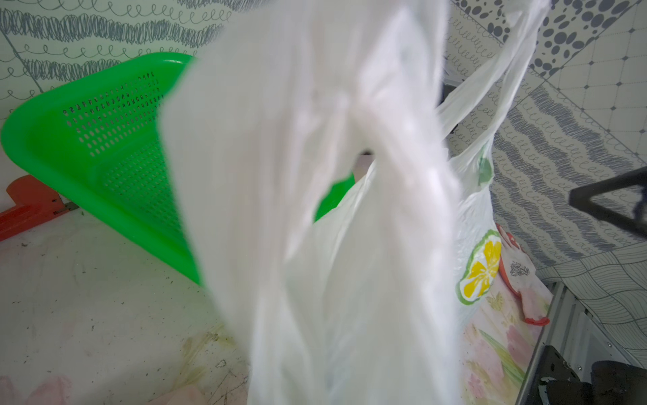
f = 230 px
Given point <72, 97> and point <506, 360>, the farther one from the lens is point <506, 360>.
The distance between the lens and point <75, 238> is twenty-eight centimetres.
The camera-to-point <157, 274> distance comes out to twenty-nine centimetres.
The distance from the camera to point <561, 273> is fifty-eight centimetres.
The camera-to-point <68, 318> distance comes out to twenty-five centimetres.
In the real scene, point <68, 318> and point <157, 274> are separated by nine centimetres, point to point.
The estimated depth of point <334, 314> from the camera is nine centimetres.
